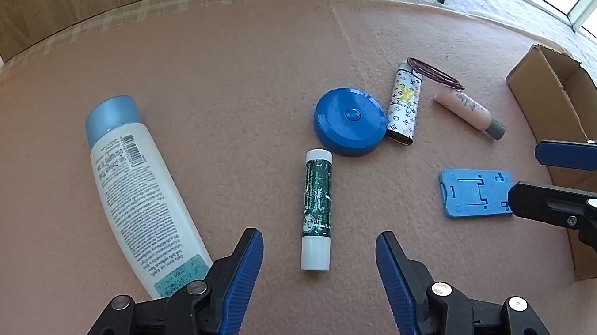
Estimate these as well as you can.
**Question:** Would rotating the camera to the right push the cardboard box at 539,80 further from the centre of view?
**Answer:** No.

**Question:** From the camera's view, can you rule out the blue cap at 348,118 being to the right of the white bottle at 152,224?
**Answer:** No.

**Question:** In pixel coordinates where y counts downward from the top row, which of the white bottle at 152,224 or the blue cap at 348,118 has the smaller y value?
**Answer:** The blue cap.

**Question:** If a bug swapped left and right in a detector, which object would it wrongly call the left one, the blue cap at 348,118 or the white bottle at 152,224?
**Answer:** The blue cap.

